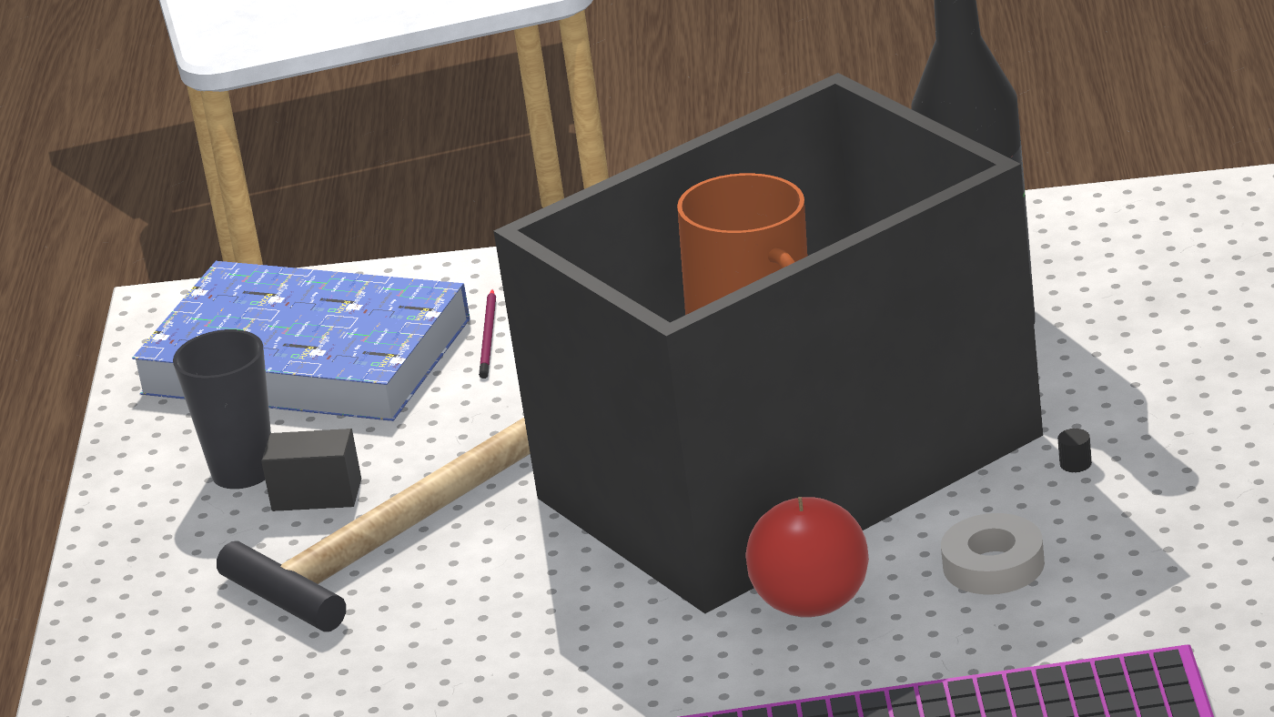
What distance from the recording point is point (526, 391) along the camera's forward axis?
2728mm

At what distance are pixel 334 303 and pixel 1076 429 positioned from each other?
1.973 feet

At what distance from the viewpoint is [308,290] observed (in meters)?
3.010

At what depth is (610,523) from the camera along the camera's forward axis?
2.703 m

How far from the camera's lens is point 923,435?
8.857 feet

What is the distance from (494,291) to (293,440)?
0.959 feet

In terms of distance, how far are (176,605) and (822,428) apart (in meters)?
0.470

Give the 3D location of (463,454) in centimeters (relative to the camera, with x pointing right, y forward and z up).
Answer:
(-12.4, 280.0, -6.9)

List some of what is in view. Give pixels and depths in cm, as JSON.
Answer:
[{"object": "pen", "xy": [487, 335], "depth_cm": 297.1}, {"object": "book", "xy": [318, 335], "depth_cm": 295.1}]

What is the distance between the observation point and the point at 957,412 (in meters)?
2.712

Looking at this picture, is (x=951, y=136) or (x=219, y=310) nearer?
(x=951, y=136)

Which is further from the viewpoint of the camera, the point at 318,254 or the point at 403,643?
the point at 318,254

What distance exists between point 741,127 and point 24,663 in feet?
4.814

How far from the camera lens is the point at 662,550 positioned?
2653mm

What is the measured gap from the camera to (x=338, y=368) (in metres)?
2.905

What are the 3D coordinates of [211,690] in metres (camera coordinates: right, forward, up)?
(-0.285, 2.633, -0.223)

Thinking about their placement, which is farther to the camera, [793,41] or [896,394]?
[793,41]

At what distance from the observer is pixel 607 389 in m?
2.624
